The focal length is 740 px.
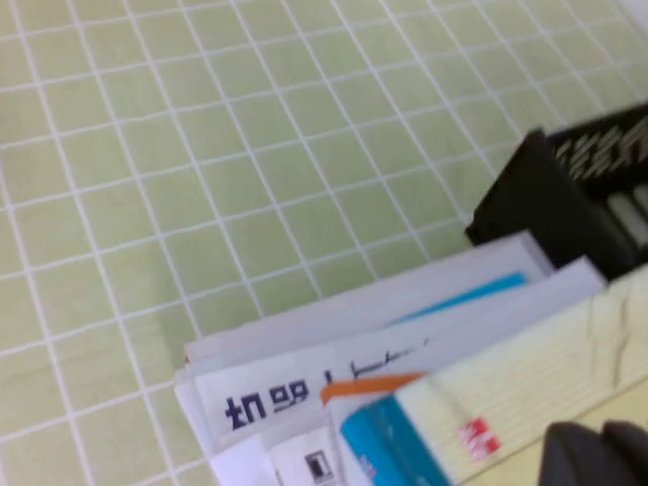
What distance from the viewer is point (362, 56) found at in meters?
0.59

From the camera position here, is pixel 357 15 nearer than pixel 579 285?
No

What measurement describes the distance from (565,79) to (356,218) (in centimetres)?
23.3

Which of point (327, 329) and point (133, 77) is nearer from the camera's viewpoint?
point (327, 329)

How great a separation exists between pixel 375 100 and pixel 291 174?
0.10m

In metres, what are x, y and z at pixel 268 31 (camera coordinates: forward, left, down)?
(0.590, 0.044, -0.165)

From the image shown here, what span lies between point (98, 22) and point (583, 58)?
388 mm

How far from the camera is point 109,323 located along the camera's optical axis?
436 mm

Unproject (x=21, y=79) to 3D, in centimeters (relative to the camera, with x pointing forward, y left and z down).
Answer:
(52.6, 21.3, -11.6)

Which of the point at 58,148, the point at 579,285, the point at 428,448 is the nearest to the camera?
the point at 428,448

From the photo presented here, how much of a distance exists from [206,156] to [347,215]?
0.11 m

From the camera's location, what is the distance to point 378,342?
347mm

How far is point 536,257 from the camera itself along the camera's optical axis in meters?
0.41

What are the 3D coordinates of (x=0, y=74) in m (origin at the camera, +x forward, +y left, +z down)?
(0.526, 0.228, -0.119)

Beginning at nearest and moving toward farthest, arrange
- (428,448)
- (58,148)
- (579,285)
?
(428,448), (579,285), (58,148)

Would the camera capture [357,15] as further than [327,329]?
Yes

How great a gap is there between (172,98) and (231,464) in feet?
1.08

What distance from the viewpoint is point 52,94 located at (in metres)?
0.52

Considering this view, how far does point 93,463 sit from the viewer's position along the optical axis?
1.287ft

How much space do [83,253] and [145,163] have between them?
81mm

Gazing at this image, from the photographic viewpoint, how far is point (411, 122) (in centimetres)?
56.4

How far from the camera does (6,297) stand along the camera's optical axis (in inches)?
17.11

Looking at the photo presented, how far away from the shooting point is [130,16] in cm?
57.4
